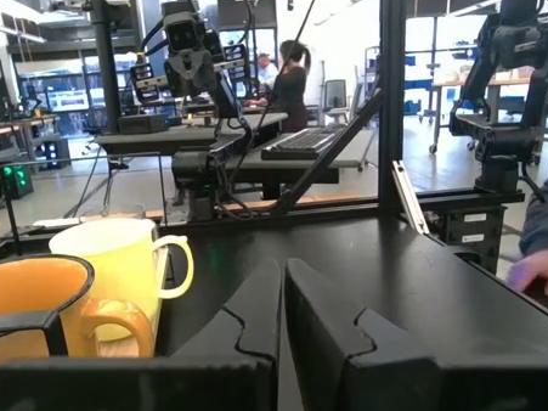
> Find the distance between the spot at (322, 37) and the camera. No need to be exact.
Looks like 4748 mm.
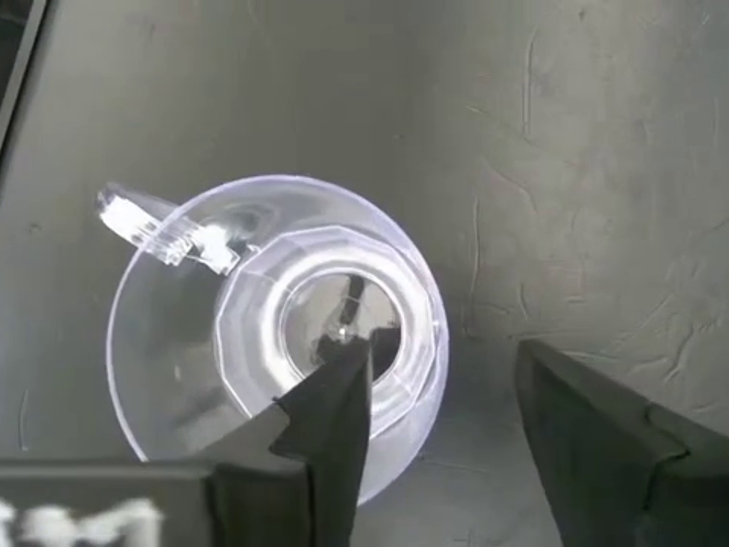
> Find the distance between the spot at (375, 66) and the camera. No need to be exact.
Looks like 187 mm.
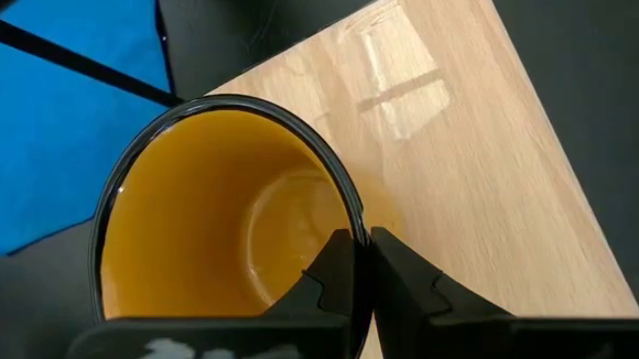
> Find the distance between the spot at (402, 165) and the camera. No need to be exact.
Looks like 192 mm.
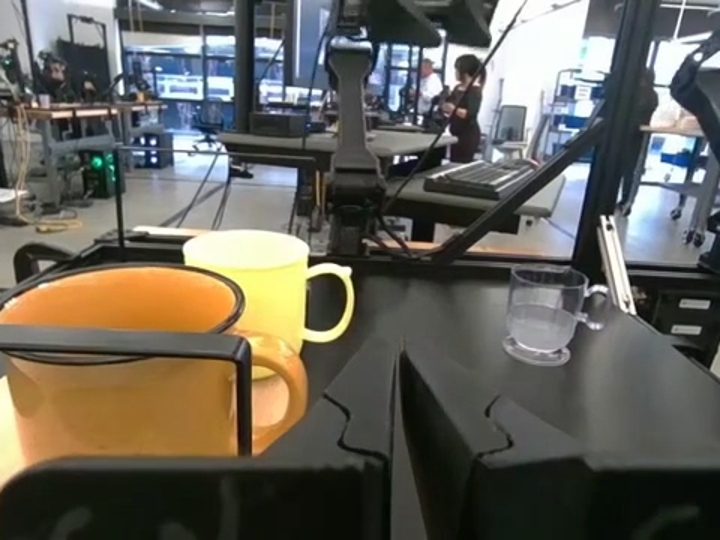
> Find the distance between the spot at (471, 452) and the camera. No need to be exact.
Looks like 60 mm.
